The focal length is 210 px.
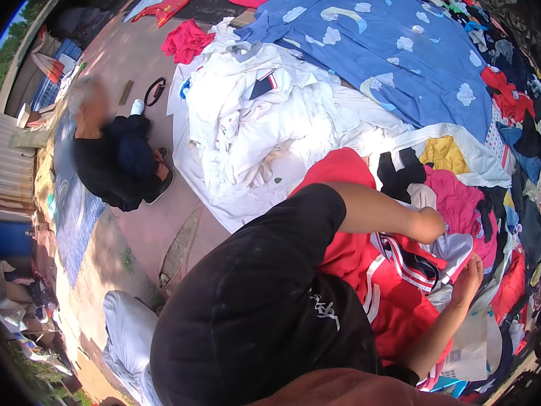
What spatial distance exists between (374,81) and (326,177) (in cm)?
76.7

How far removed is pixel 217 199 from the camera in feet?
3.39

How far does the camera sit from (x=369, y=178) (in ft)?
1.37

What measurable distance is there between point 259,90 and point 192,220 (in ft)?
2.44

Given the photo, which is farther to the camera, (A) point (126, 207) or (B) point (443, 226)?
(A) point (126, 207)

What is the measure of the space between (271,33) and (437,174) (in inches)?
46.73

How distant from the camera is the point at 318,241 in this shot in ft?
0.87

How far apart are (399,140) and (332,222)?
767mm

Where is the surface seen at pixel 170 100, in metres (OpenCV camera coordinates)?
(-0.704, -0.696, 1.192)

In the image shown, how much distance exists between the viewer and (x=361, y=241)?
0.44 metres

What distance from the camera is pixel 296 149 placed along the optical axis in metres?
0.94

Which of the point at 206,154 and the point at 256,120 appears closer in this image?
the point at 256,120

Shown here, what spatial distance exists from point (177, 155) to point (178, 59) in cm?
80.3

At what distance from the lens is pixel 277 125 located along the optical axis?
82.8 centimetres

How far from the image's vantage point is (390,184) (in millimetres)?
800

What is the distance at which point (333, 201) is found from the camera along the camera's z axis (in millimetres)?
316

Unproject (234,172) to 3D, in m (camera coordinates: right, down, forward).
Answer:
(-0.164, -0.135, 0.916)

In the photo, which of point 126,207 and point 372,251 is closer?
point 372,251

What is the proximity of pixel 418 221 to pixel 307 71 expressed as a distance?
2.620ft

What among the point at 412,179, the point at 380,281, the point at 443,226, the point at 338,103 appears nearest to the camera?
the point at 443,226

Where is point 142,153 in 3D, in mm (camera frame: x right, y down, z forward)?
(-706, -260, 962)

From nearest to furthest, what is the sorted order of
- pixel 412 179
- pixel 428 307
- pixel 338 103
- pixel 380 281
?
pixel 428 307, pixel 380 281, pixel 412 179, pixel 338 103

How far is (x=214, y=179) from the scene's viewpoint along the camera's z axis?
99.3 cm
